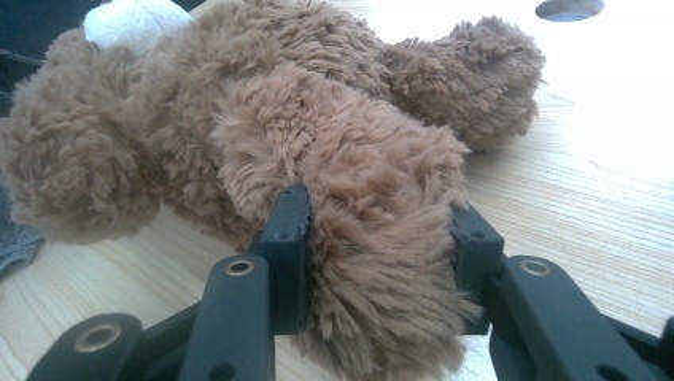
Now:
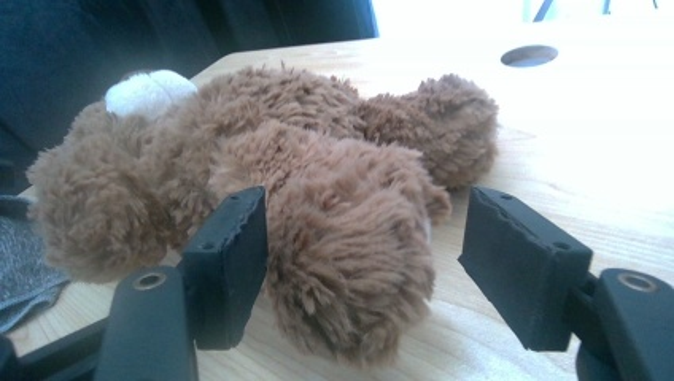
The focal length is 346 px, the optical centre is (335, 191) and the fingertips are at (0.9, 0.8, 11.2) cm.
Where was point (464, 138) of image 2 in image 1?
[505, 95]
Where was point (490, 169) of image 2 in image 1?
[527, 131]
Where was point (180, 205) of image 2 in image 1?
[174, 158]
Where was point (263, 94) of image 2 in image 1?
[276, 29]
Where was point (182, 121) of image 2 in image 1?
[177, 56]
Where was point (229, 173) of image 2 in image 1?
[240, 127]
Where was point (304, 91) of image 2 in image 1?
[326, 28]
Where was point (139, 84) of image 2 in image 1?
[123, 10]
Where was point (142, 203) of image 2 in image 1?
[129, 155]
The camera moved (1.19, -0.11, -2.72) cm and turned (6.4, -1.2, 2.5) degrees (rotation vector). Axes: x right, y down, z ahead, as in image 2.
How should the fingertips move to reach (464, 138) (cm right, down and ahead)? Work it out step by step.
Match in image 1: (505, 95)
Lens distortion: small
With the camera's turn undone = (505, 95) rotated by (-6.4, 1.2, -2.5) degrees = (506, 127)
Shift in x = 506 − 464 = 42 px
Pixels from centre = 506 − 335 = 171 px
Depth = (focal length × move right − pixels from centre × move ahead) ÷ shift = (346 × 1.19 − 171 × (-2.72)) ÷ 42 = (411.74 − (-465.12)) ÷ 42 = 876.86 ÷ 42 = 20.9 cm
Right of the camera = (x − centre x) × depth ÷ focal length = (464 − 335) × 20.9 ÷ 346 = 7.8 cm
Down from the camera = (y − centre y) × depth ÷ focal length = (138 − 191) × 20.9 ÷ 346 = -3.2 cm
From the fingertips = (right, down, depth) − fingertips = (7.8, -3.2, 20.9) − (0.9, 0.8, 11.2) = (6.9, -4.0, 9.7) cm
Between the fingers? no
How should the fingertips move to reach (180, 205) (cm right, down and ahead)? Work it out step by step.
Match in image 1: (174, 158)
Lens distortion: small
With the camera's turn undone = (174, 158) rotated by (-6.4, 1.2, -2.5) degrees = (183, 204)
Shift in x = 183 − 180 = 3 px, too small to triangulate
Depth by eye ≈ 16.6 cm
Right of the camera = (x − centre x) × depth ÷ focal length = (180 − 335) × 16.6 ÷ 346 = -7.4 cm
Down from the camera = (y − centre y) × depth ÷ focal length = (205 − 191) × 16.6 ÷ 346 = 0.7 cm
From the fingertips = (right, down, depth) − fingertips = (-7.4, 0.7, 16.6) − (0.9, 0.8, 11.2) = (-8.3, -0.1, 5.4) cm
Between the fingers? no
